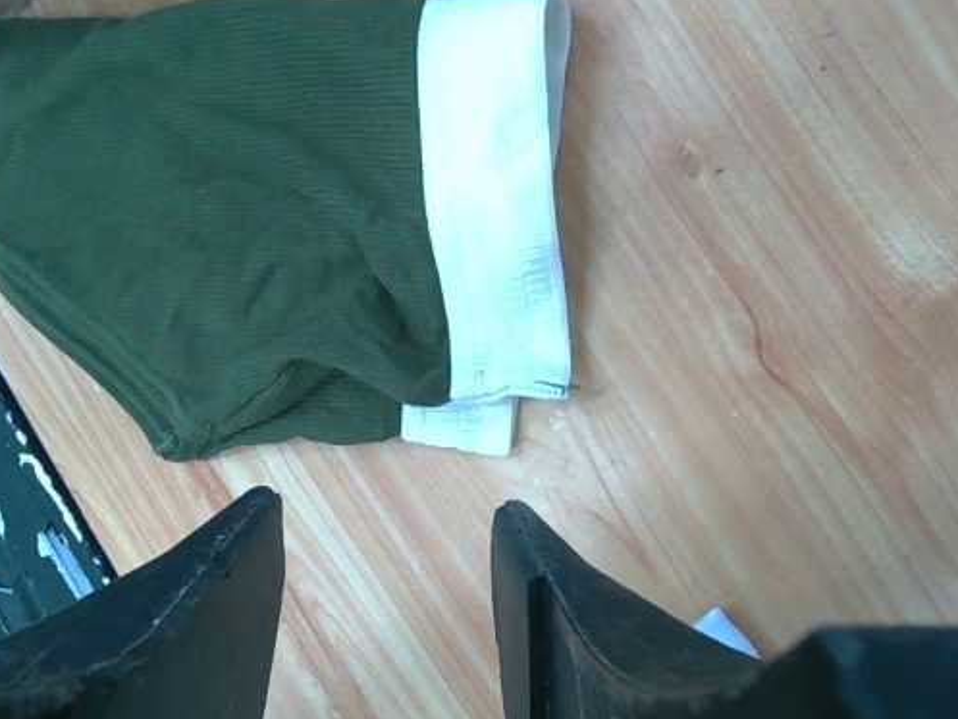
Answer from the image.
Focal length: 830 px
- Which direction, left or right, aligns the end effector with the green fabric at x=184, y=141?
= left
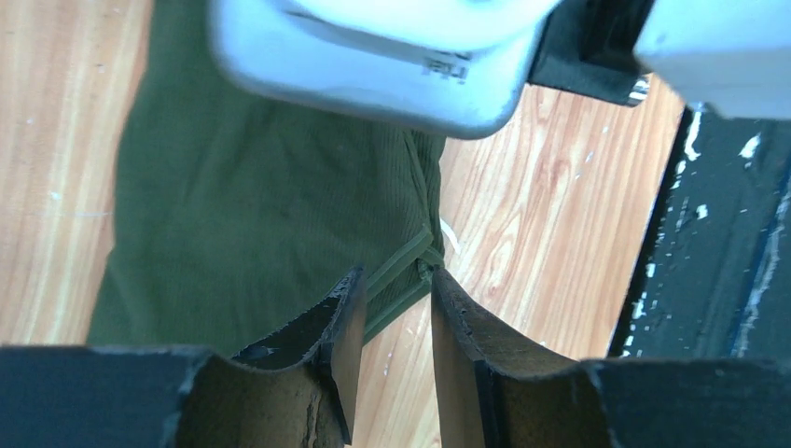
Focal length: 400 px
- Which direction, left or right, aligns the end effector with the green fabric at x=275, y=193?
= left
